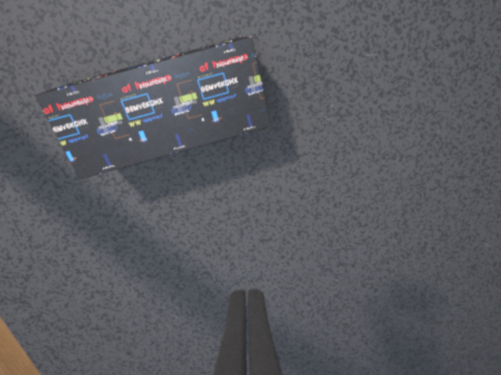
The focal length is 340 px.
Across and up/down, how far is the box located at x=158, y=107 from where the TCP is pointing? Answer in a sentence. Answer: The sideways and vertical offset from the gripper's axis to the box located at x=158, y=107 is 3.2 inches left and 1.7 inches up.
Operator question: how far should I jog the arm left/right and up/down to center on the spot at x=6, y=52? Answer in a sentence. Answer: Along its own axes, the gripper should go toward the spot at x=6, y=52 by 9.9 inches left and 3.7 inches up.
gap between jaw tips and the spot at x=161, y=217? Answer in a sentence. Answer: From the end effector fingertips to the spot at x=161, y=217 it is 14.7 inches.
